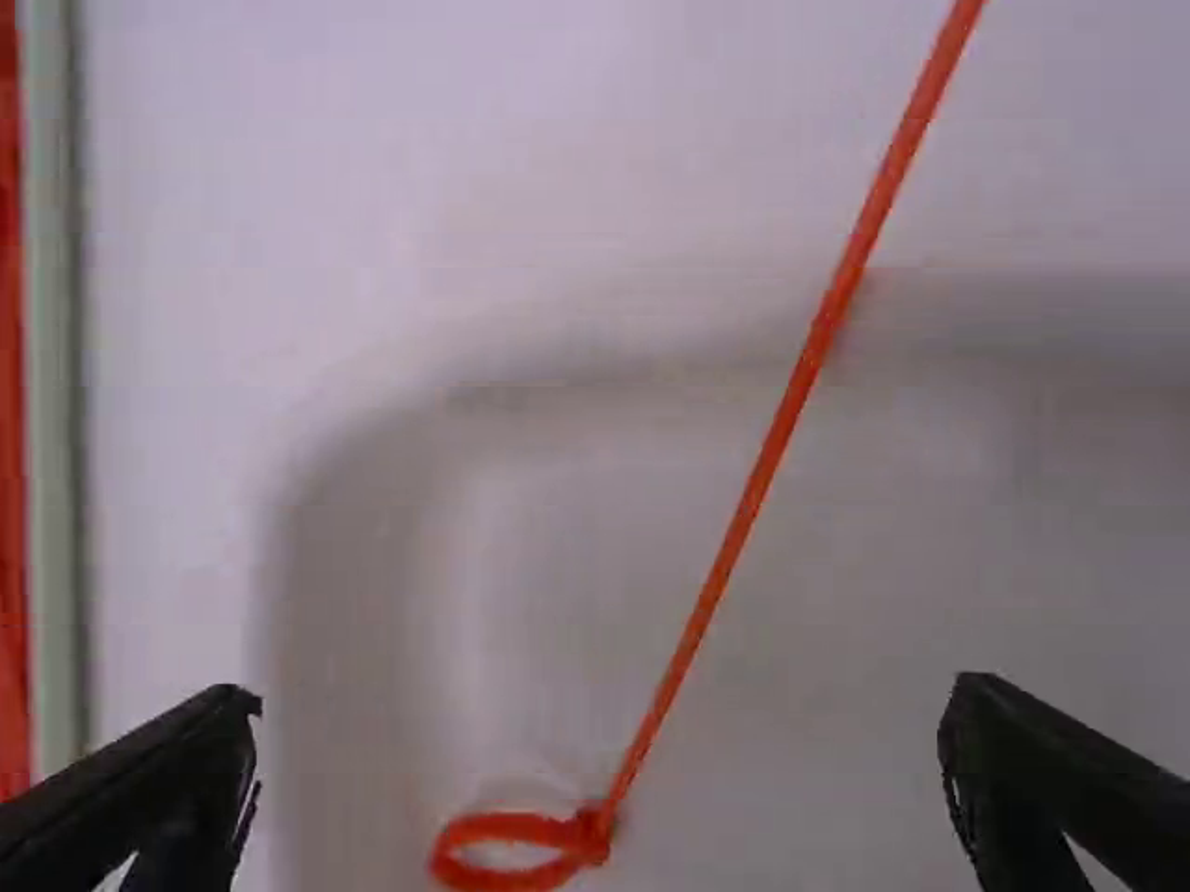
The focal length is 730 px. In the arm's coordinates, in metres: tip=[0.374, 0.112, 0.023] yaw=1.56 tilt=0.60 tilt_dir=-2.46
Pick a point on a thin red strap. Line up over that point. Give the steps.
Thin red strap: at (581, 837)
Where the gripper would land: (717, 626)
Gap right in the picture ≈ -0.030 m
Gap up in the picture ≈ -0.048 m
Picture right, in the arm's axes = (cos(yaw), sin(yaw)) = (cos(1.56), sin(1.56)) = (0.011, 1.000)
Picture up, in the arm's axes = (-sin(yaw), cos(yaw)) = (-1.000, 0.011)
Move = gap right × picture right + gap up × picture up = -0.030 × (0.011, 1.000) + (-0.048) × (-1.000, 0.011) = (0.048, -0.031) m
New position = tip + move = (0.374, 0.112) + (0.048, -0.031) = (0.422, 0.081) m
Length of the move = √(0.048² + (-0.031)²) = 0.057 m
Lined up already (within 0.02 m)? 0.057 ≥ 0.02, so no
